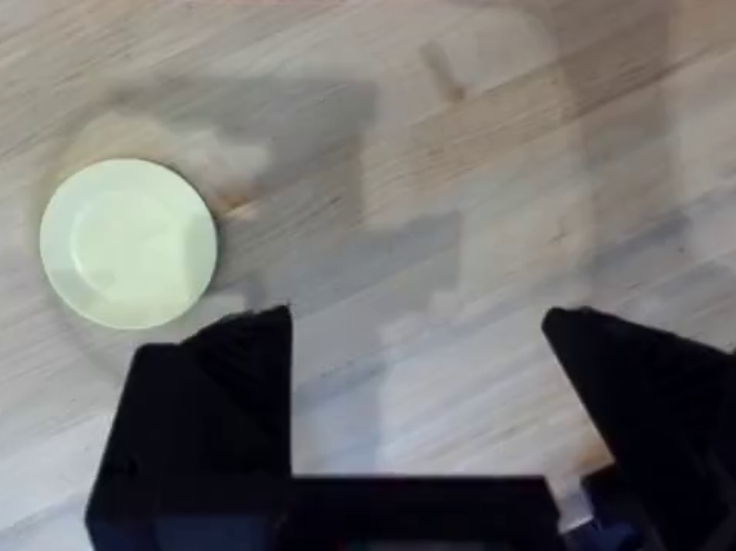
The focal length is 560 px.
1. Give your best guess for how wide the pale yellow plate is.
In reality, the pale yellow plate is 11.7 cm wide.
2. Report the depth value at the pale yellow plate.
The distance from the camera to the pale yellow plate comes out to 37.7 cm.
